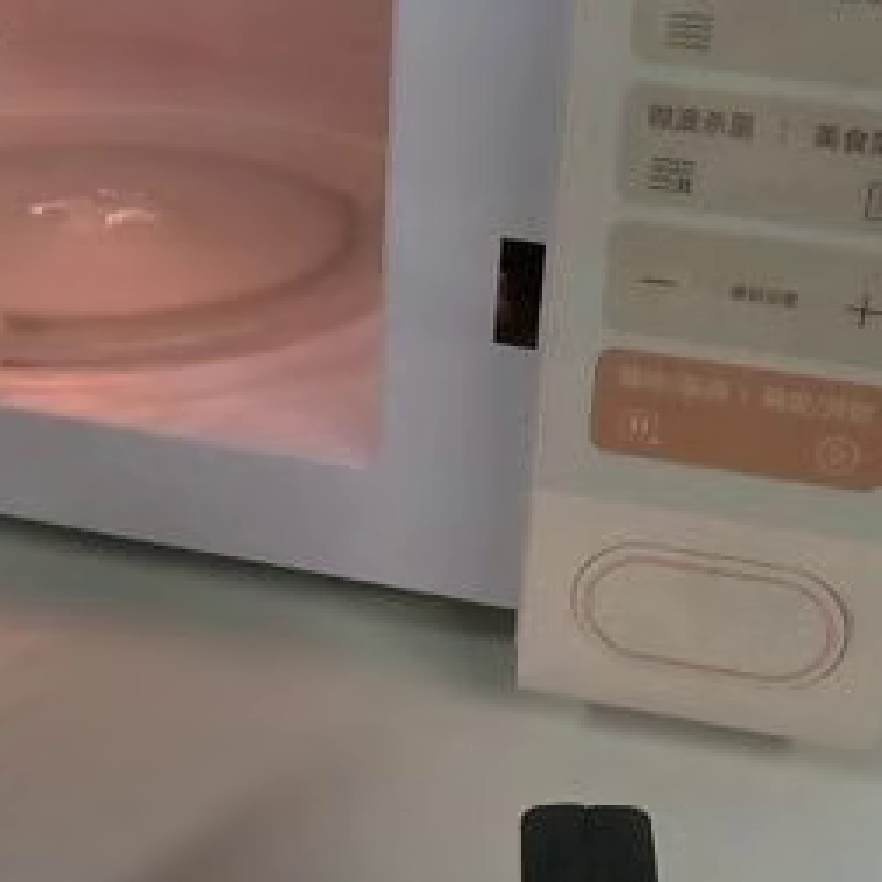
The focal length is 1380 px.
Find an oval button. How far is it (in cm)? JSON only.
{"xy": [663, 603], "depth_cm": 29.4}
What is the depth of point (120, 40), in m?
0.600
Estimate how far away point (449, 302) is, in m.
0.281
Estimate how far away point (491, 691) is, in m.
0.331
